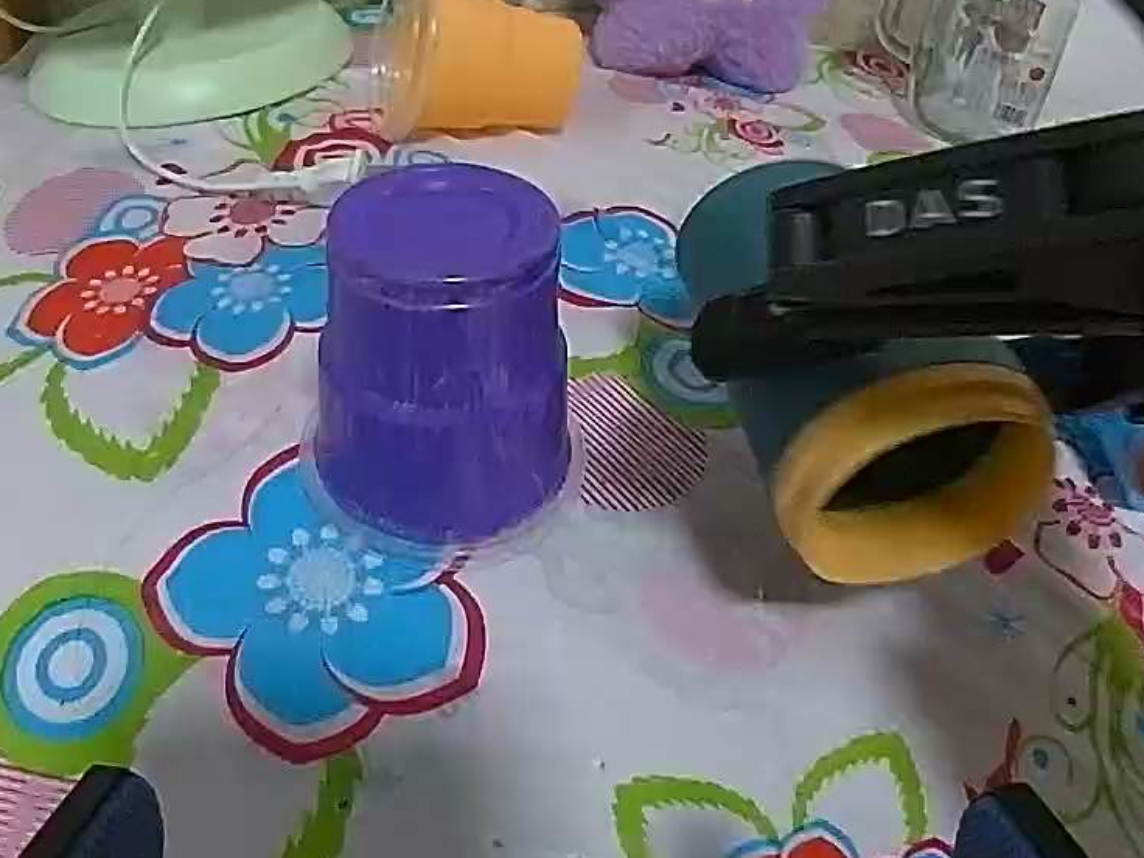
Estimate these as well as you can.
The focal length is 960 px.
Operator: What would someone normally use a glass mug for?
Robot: It is normally used for holding drinks.
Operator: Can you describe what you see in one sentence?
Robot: An upside-down purple cup stands on a flowery tablecloth beside a black device marked DAS and a teal cup with a yellow inside, with an orange cup lying on its side and other items behind.
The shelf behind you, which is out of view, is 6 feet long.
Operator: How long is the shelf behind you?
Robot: 6 feet
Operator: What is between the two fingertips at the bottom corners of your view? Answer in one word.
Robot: Nothing
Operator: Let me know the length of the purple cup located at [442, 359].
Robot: ~9.4 centimetres.
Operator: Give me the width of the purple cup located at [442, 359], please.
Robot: ~5.8 centimetres.
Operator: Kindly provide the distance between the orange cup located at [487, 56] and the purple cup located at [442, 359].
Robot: ~21.7 centimetres.
